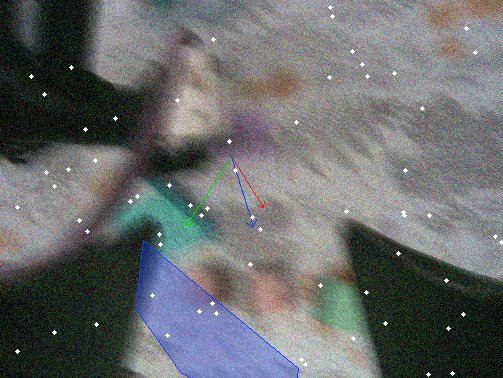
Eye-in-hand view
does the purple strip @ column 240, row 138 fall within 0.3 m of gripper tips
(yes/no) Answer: Yes.
